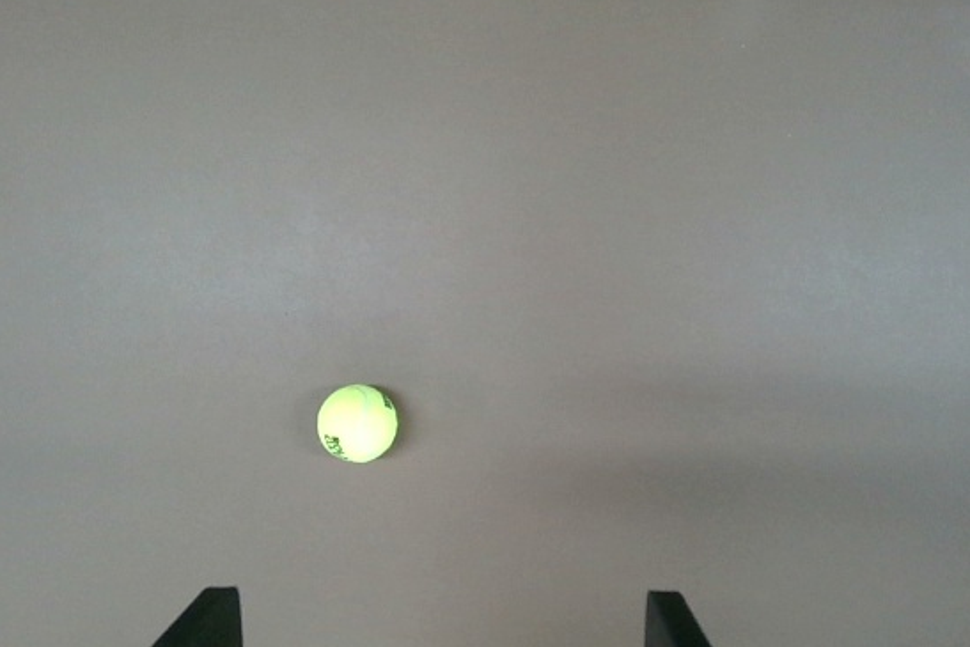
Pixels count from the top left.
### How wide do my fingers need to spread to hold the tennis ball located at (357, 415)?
About 0.066 m.

